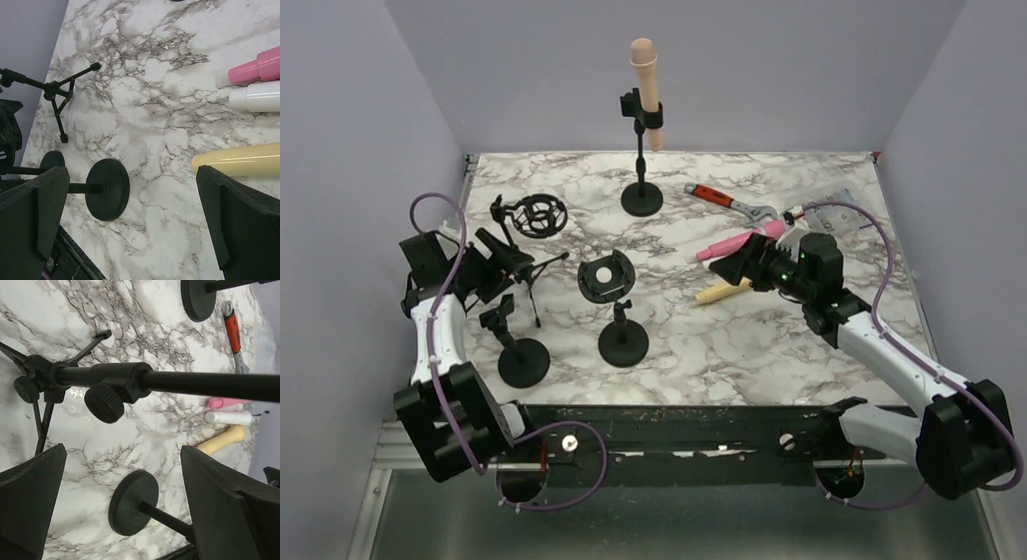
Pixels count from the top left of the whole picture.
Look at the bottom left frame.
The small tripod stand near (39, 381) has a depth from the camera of 18.1 centimeters.
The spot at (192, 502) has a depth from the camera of 12.3 centimeters.
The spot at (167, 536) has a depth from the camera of 49.6 centimeters.
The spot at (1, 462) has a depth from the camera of 22.0 centimeters.
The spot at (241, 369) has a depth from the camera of 63.3 centimeters.
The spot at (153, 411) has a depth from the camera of 38.9 centimeters.
